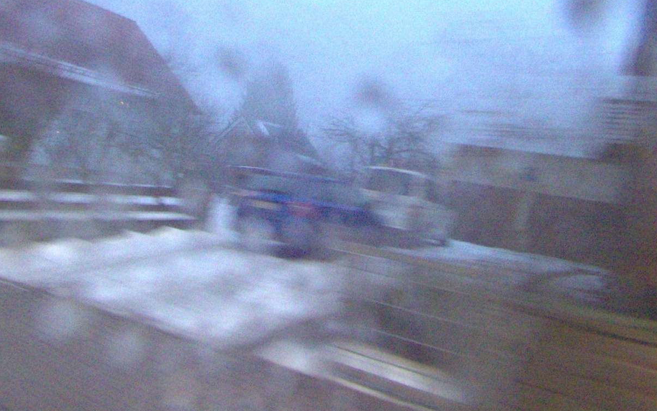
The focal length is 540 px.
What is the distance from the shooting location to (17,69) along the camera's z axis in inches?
466

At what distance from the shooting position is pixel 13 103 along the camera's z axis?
12310 mm

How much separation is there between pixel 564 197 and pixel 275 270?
17.0ft

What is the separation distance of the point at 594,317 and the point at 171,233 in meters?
7.40

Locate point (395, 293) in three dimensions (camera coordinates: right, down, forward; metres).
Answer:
(0.58, 0.73, 4.72)

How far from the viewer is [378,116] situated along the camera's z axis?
3222 centimetres

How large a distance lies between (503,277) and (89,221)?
20.7 feet

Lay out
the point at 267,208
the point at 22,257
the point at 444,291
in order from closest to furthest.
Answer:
the point at 444,291, the point at 22,257, the point at 267,208

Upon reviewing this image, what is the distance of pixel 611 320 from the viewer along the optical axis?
3391mm

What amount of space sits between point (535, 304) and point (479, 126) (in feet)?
4.98

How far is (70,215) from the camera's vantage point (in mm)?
7746

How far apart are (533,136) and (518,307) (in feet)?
3.89

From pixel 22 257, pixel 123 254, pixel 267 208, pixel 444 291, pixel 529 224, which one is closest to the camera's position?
pixel 529 224

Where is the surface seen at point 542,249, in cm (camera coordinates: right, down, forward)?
(143, 28, 366)

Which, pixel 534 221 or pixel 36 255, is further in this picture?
pixel 36 255

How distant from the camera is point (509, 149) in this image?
4.05 metres

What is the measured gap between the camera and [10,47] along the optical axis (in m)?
11.8

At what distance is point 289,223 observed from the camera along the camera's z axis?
8794mm

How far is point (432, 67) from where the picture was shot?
378 cm

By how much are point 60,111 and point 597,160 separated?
12.3 metres

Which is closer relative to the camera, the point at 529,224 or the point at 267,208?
the point at 529,224

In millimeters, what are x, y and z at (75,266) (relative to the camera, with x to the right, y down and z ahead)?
(-3236, 745, 6854)

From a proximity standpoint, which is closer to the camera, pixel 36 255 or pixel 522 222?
pixel 522 222
